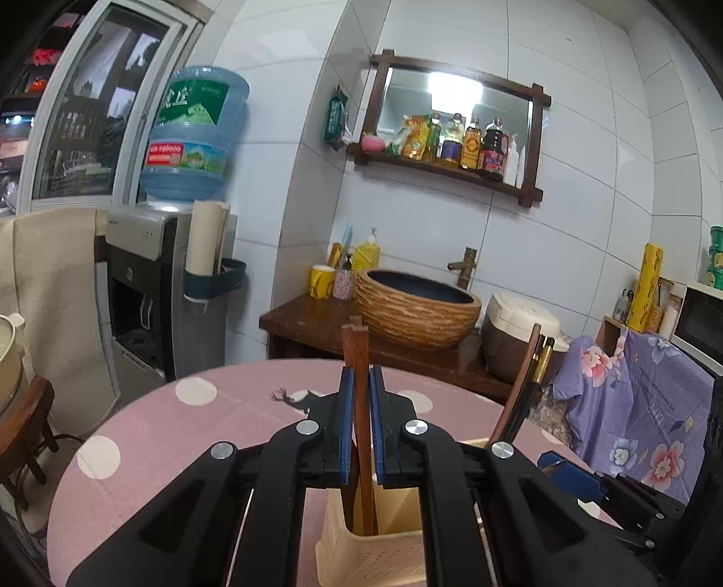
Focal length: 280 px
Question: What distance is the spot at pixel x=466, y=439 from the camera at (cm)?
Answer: It's about 40.1 centimetres away.

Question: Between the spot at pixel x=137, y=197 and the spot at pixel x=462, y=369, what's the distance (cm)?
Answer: Best guess: 112.9 centimetres.

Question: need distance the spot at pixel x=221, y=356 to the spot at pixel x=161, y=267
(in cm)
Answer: Around 43.9 centimetres, point to point.

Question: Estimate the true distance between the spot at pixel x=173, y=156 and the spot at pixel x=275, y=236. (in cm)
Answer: Somewhere around 37.6 centimetres.

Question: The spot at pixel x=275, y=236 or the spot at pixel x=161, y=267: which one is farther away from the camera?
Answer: I'd go with the spot at pixel x=275, y=236.

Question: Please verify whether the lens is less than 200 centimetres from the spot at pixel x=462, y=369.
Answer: yes

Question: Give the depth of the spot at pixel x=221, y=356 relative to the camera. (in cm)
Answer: It's roughly 86.4 centimetres from the lens.

